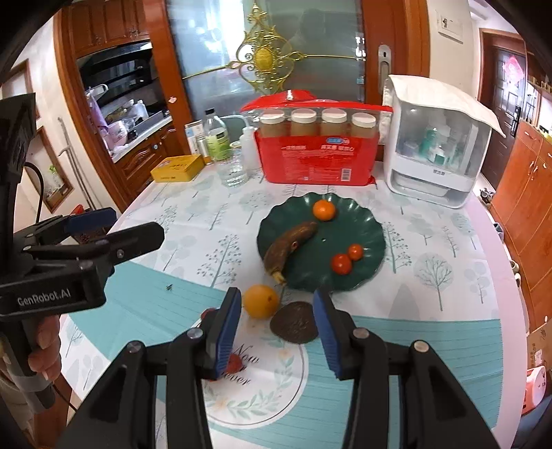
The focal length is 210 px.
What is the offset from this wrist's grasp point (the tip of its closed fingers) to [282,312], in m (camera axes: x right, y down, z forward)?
(0.006, 0.064, 0.141)

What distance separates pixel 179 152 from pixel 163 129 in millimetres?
297

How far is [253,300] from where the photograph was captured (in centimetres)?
29.3

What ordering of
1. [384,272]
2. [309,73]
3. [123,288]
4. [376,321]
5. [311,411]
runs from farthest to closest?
[309,73] → [123,288] → [384,272] → [376,321] → [311,411]

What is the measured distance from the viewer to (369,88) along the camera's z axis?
0.45 metres

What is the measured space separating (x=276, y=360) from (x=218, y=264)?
0.21 m

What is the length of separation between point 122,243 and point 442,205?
62.8 cm

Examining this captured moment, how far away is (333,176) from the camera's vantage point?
1.629 ft

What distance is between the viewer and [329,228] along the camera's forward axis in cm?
41.4

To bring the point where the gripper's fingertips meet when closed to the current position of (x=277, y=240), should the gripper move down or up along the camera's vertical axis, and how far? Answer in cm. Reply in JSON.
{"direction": "up", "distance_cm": 3.1}

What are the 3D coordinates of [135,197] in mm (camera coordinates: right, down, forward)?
(-1021, -287, 1253)

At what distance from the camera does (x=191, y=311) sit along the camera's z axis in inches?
13.18

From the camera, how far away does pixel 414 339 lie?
251 millimetres

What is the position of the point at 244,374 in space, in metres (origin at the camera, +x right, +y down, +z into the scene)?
(-0.047, 0.198, 0.258)

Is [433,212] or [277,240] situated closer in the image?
[277,240]

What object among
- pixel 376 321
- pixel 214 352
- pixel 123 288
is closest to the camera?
pixel 214 352

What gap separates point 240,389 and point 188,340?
0.24 m

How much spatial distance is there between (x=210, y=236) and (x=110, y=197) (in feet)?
4.11

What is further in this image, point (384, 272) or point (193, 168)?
point (193, 168)

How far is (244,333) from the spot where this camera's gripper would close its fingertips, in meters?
0.21

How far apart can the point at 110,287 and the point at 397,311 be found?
0.60 m

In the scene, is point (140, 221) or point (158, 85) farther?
point (158, 85)

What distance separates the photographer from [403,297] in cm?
30.3

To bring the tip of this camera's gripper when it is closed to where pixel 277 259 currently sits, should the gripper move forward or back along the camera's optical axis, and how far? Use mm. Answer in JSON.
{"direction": "forward", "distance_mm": 203}

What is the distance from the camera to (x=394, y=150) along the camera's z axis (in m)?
0.39

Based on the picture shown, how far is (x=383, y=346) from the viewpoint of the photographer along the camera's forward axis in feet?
0.22

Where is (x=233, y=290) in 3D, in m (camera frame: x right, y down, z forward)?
(-0.024, 0.030, 0.116)
